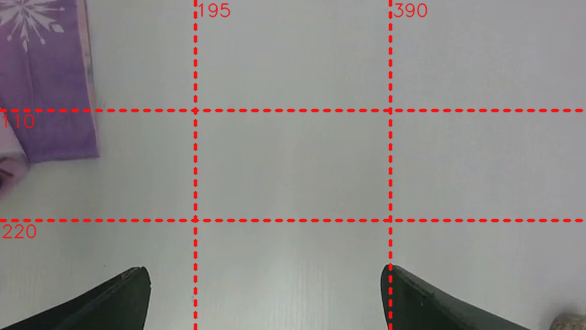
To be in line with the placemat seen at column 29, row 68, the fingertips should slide eight inches left.
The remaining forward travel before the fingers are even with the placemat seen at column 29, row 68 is ten inches.
